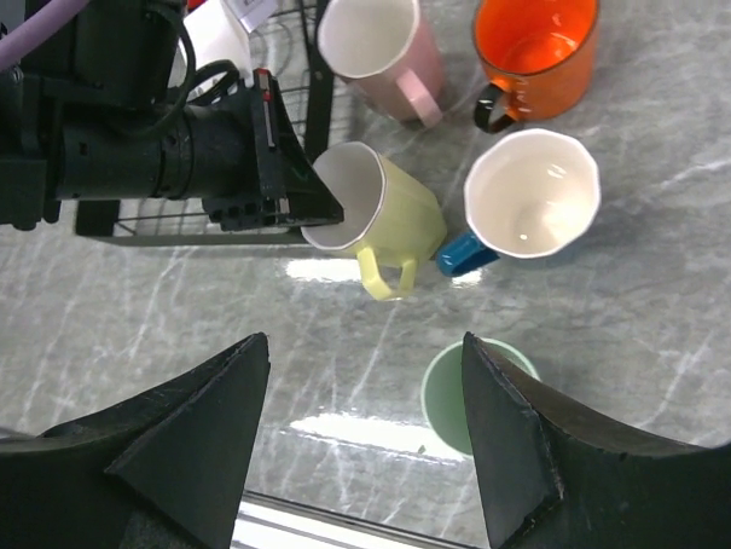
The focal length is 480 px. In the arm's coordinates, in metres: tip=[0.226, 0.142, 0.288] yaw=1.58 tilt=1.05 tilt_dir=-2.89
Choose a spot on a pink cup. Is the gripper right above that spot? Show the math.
Pink cup: at (376, 42)
Going straight down, the gripper lands at: (505, 346)
Error right in the picture ≈ -0.077 m
Error up in the picture ≈ 0.240 m
Picture right, in the arm's axes = (cos(yaw), sin(yaw)) = (cos(1.58), sin(1.58)) = (-0.009, 1.000)
Picture up, in the arm's axes = (-sin(yaw), cos(yaw)) = (-1.000, -0.009)
Move = error right × picture right + error up × picture up = -0.077 × (-0.009, 1.000) + 0.240 × (-1.000, -0.009) = (-0.239, -0.079) m
New position = tip + move = (0.226, 0.142) + (-0.239, -0.079) = (-0.013, 0.063) m
Length of the move = √((-0.239)² + (-0.079)²) = 0.252 m
Lined up (within 0.02 m)? 0.252 ≥ 0.02, so no
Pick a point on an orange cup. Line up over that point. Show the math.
Orange cup: at (534, 45)
Going straight down, the gripper lands at: (505, 346)
Error right in the picture ≈ 0.036 m
Error up in the picture ≈ 0.257 m
Picture right, in the arm's axes = (cos(yaw), sin(yaw)) = (cos(1.58), sin(1.58)) = (-0.009, 1.000)
Picture up, in the arm's axes = (-sin(yaw), cos(yaw)) = (-1.000, -0.009)
Move = error right × picture right + error up × picture up = 0.036 × (-0.009, 1.000) + 0.257 × (-1.000, -0.009) = (-0.257, 0.034) m
New position = tip + move = (0.226, 0.142) + (-0.257, 0.034) = (-0.031, 0.176) m
Length of the move = √((-0.257)² + 0.034²) = 0.259 m
Already lined up (within 0.02 m)? 0.259 ≥ 0.02, so no
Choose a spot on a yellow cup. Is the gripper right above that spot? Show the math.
Yellow cup: at (392, 226)
Going straight down, the gripper lands at: (505, 346)
Error right in the picture ≈ -0.062 m
Error up in the picture ≈ 0.087 m
Picture right, in the arm's axes = (cos(yaw), sin(yaw)) = (cos(1.58), sin(1.58)) = (-0.009, 1.000)
Picture up, in the arm's axes = (-sin(yaw), cos(yaw)) = (-1.000, -0.009)
Move = error right × picture right + error up × picture up = -0.062 × (-0.009, 1.000) + 0.087 × (-1.000, -0.009) = (-0.086, -0.063) m
New position = tip + move = (0.226, 0.142) + (-0.086, -0.063) = (0.140, 0.079) m
Length of the move = √((-0.086)² + (-0.063)²) = 0.107 m
Lined up (within 0.02 m)? 0.107 ≥ 0.02, so no
